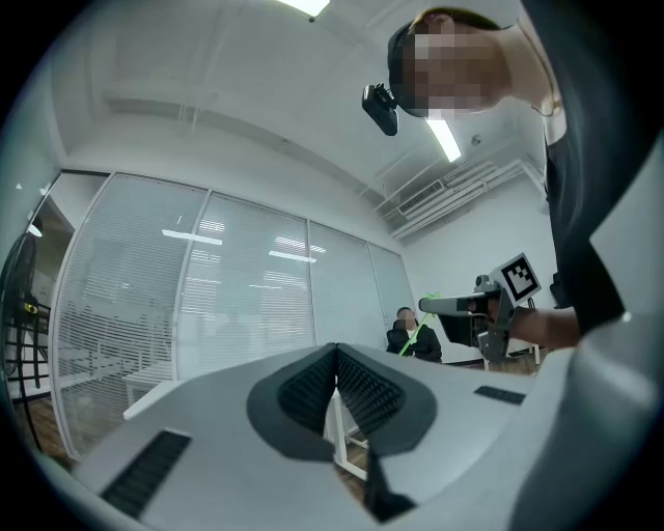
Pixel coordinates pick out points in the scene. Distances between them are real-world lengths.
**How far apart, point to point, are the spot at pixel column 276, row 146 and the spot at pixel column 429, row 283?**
356.5 centimetres.

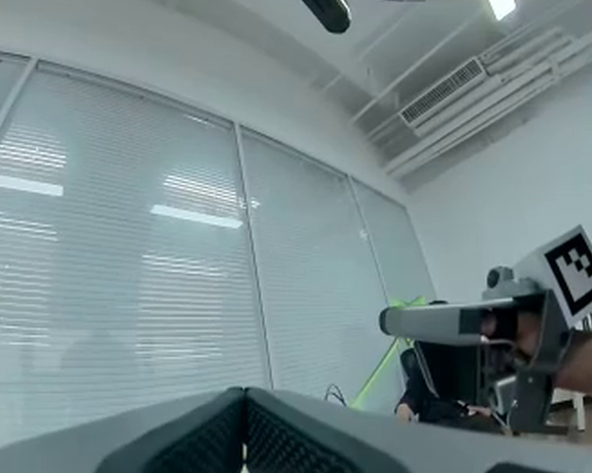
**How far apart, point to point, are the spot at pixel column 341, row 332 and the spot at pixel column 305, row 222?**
64.2 centimetres.

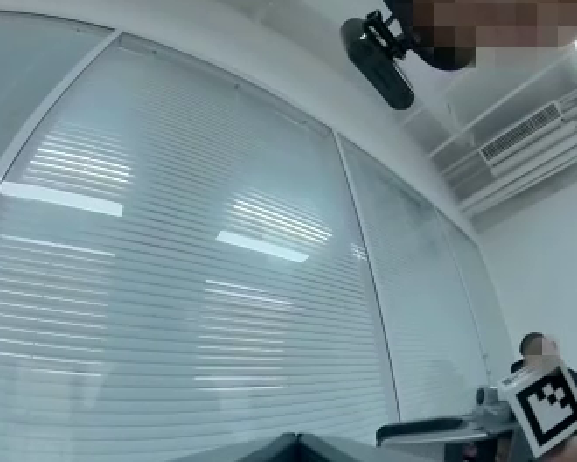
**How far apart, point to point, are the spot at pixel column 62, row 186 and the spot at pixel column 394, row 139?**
234.6 centimetres.

